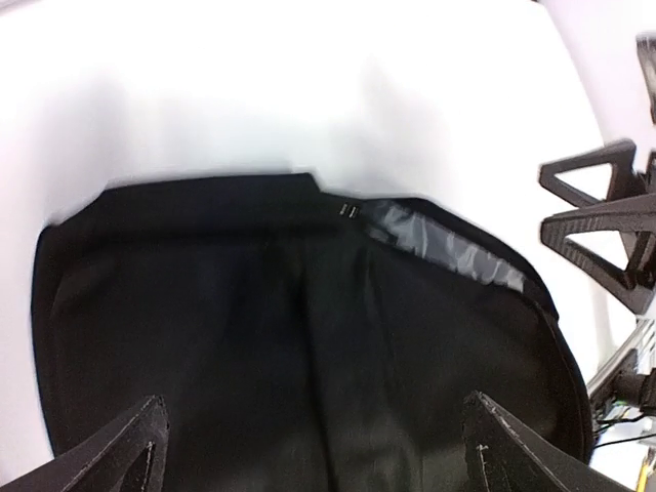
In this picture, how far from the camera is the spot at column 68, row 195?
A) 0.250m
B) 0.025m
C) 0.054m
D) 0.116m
A

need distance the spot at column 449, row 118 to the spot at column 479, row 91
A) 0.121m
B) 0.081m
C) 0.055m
B

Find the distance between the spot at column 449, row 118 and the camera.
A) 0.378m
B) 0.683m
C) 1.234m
A

